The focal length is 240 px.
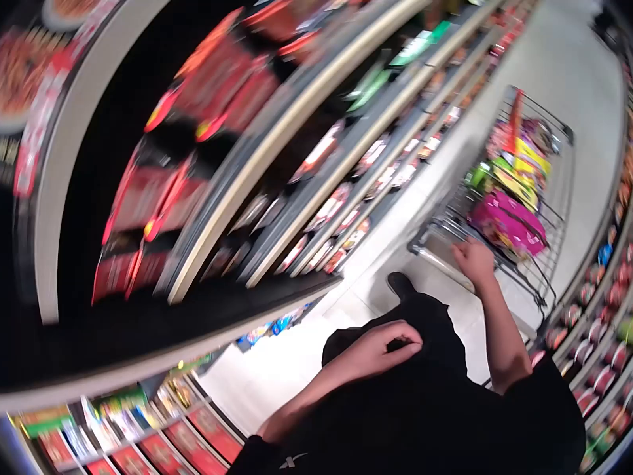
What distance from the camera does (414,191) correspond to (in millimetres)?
1339

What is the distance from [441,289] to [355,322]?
0.619m

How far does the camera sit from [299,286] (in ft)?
3.511

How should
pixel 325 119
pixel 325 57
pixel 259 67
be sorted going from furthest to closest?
pixel 325 119 > pixel 325 57 > pixel 259 67

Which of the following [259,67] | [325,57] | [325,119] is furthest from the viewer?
[325,119]

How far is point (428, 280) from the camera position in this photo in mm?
1421

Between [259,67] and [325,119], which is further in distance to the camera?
[325,119]

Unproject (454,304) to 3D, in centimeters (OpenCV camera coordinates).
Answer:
(95.8, 46.1, 145.1)

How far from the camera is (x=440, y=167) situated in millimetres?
1288

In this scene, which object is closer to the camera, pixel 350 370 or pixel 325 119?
pixel 350 370

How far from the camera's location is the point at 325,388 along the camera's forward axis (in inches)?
14.59

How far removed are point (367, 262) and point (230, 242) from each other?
3.522 feet

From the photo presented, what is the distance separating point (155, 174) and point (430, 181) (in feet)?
4.646

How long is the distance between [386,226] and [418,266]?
0.327m

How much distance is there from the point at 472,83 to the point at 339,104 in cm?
104.1

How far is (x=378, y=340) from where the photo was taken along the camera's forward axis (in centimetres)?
37.1

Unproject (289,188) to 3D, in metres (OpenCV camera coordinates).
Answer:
(-0.073, -0.135, 0.661)

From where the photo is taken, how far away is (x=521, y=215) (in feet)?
1.731

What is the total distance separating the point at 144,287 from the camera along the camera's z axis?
0.388m

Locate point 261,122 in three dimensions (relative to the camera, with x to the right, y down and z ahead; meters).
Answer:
(-0.088, -0.185, 0.356)

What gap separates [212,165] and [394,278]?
1.233m

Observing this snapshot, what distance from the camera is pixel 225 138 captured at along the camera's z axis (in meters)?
0.324
